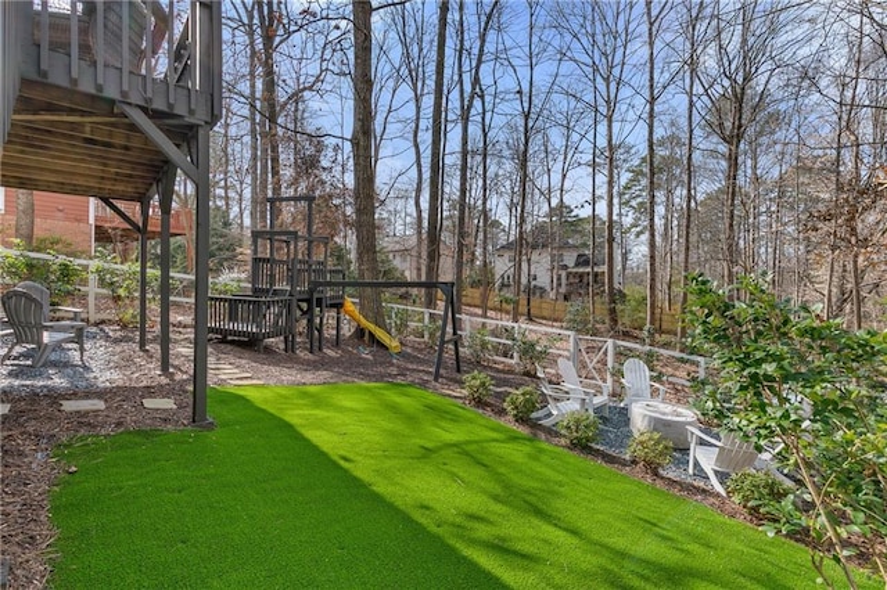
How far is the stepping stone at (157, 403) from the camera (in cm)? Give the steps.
Edge pixels: (142, 404), (176, 404)
Physical size ≈ 33.7 cm
Size in the image = 176 − 142 = 34 px
Focal length ≈ 480 px
Depth = focal length × physical size / size in the image = 480 × 33.7 / 34 = 475.8 cm
